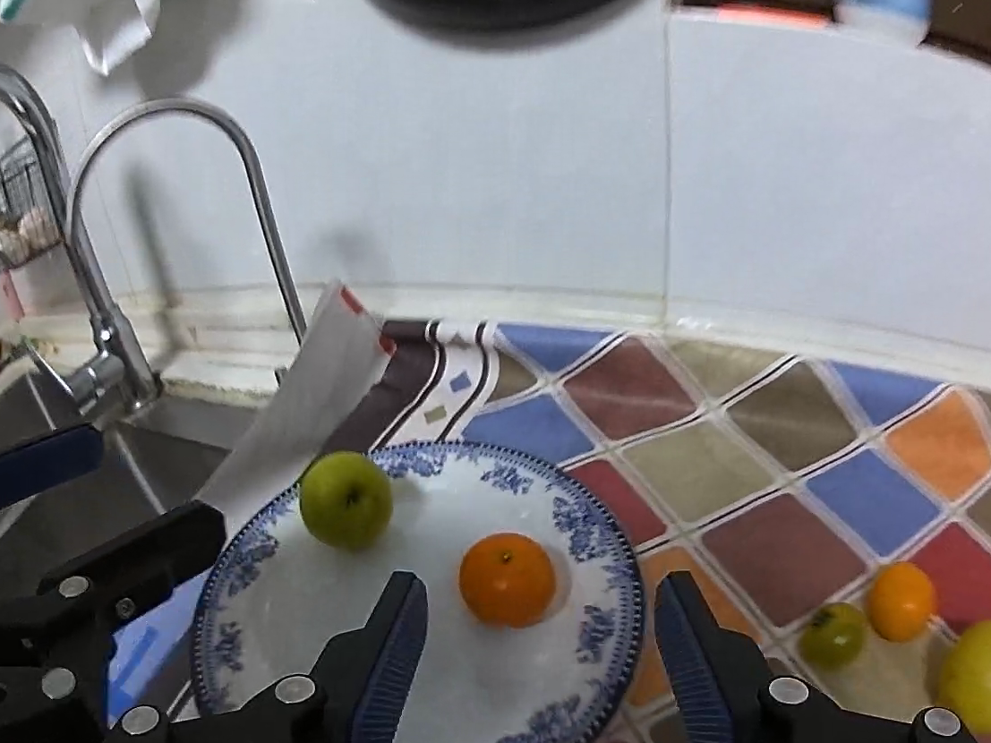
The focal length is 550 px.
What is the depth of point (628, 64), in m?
0.258
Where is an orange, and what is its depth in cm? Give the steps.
Pixel: (505, 572)
Opposite edges: (458, 580), (555, 580)
Span in the image = 555 - 458 = 97 px
Physical span ≈ 4.1 cm
Depth = focal length · physical span / span in the image = 550 · 4.1 / 97 = 23.2 cm
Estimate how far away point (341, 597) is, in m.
0.251
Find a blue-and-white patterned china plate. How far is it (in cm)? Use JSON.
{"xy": [505, 710], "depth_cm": 20.1}
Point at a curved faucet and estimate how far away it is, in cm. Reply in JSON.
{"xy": [97, 371], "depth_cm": 39.6}
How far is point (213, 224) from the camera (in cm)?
41.4
